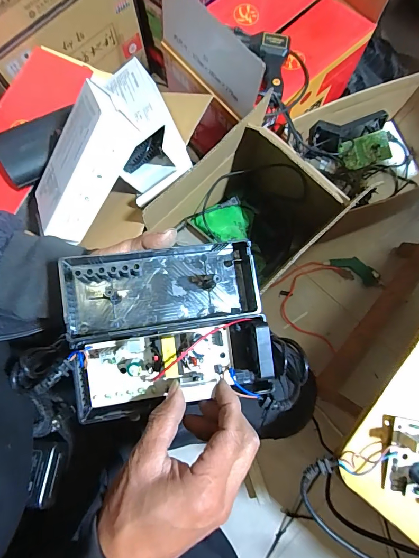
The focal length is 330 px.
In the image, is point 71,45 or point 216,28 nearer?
point 216,28

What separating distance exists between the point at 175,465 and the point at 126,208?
46.6 cm

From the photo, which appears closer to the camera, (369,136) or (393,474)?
(393,474)

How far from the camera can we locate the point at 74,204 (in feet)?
1.800

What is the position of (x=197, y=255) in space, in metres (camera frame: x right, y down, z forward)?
(-0.012, -0.024, 0.339)

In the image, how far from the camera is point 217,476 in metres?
0.228

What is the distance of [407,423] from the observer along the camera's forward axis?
306 mm

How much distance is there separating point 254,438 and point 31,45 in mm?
869

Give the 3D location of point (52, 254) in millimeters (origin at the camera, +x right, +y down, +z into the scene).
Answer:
(-158, -24, 334)

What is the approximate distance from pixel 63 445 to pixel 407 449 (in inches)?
12.74

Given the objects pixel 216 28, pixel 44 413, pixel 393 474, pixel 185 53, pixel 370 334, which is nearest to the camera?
pixel 393 474

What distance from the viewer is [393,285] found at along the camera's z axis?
0.829 metres

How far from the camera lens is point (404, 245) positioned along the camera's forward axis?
88.0 cm

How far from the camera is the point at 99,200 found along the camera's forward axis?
554 mm

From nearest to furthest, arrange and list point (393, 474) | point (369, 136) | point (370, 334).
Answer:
point (393, 474) → point (370, 334) → point (369, 136)

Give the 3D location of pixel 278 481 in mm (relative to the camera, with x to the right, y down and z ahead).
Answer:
(159, 470, 772)

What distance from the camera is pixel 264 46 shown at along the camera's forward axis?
686mm

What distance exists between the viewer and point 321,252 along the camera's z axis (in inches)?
35.66

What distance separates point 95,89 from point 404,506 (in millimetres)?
639

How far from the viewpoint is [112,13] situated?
2.580 feet

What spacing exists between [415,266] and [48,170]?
833 mm

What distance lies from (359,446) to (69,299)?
0.304m

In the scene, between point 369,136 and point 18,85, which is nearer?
point 18,85
